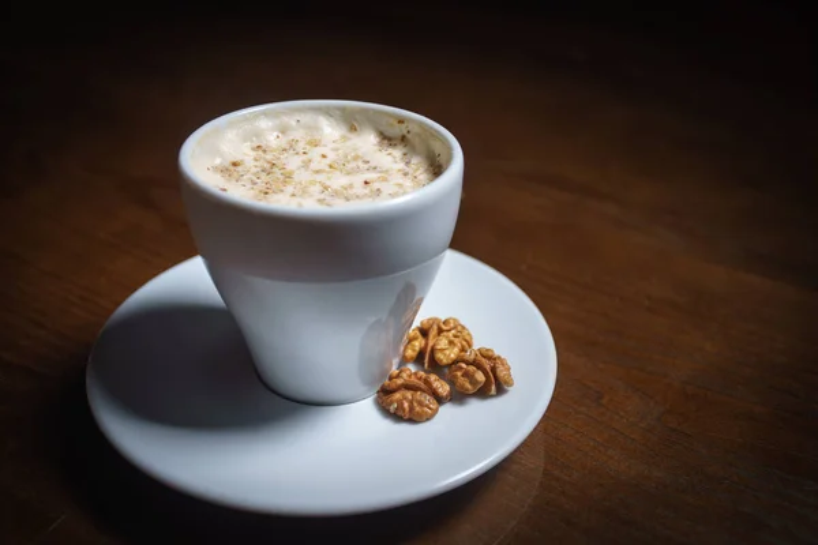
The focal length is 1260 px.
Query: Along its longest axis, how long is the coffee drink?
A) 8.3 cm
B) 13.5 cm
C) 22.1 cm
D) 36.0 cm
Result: A)
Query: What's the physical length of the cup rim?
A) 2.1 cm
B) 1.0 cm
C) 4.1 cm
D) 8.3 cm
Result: D)
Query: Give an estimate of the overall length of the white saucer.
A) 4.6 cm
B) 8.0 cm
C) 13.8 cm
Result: C)
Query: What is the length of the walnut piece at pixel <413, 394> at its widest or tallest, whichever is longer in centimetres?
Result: 2.3 cm.
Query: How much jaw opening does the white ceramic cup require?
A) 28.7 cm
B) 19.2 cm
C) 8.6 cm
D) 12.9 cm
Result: C)
